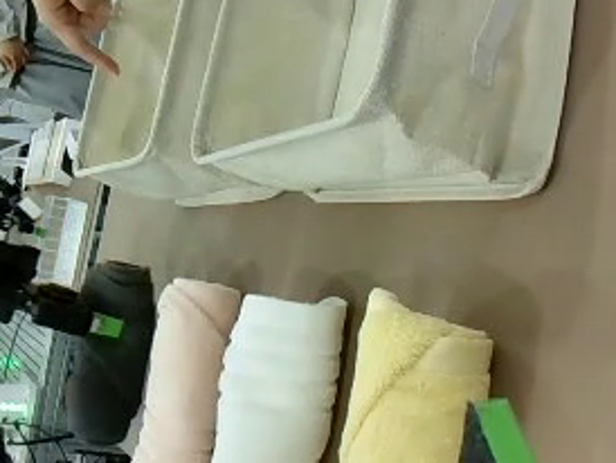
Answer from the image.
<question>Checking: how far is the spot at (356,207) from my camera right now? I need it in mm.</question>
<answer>Around 640 mm.</answer>
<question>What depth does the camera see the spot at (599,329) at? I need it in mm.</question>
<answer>Close to 412 mm.</answer>
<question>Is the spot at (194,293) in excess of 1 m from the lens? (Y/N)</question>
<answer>N</answer>
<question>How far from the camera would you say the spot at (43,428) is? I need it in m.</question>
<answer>It's about 2.016 m away.</answer>
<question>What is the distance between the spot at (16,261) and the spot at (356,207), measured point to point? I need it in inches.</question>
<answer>Roughly 16.3 in in a straight line.</answer>
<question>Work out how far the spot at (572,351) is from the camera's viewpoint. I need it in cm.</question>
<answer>About 42.4 cm from the camera.</answer>
